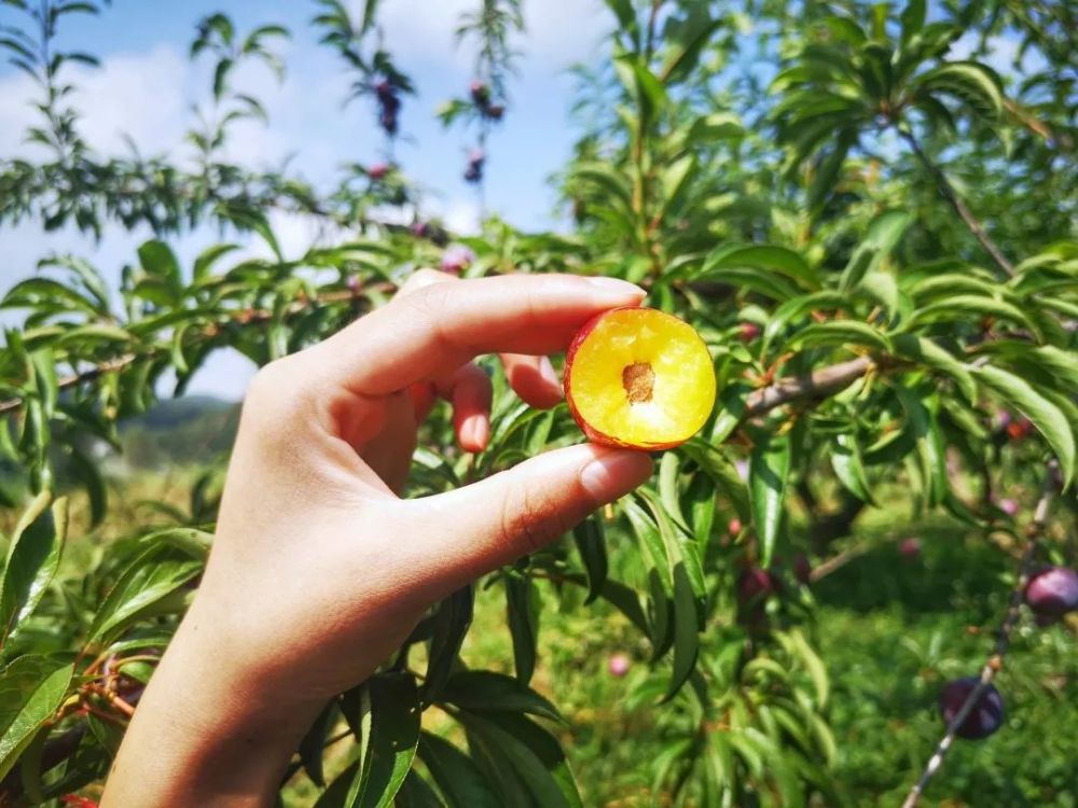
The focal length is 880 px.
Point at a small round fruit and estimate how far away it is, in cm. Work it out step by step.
Pixel: (639, 379)
Opposite edges: (566, 356), (714, 404)
Apparent size = sqrt((714 - 566)**2 + (404 - 356)**2) = 156 px
Actual size ~ 3.5 cm
Depth = focal length * actual size / apparent size = 880 * 3.5 / 156 = 19.7 cm
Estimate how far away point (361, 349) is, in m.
0.199
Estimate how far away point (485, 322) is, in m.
0.205
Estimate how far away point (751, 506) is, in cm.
23.8
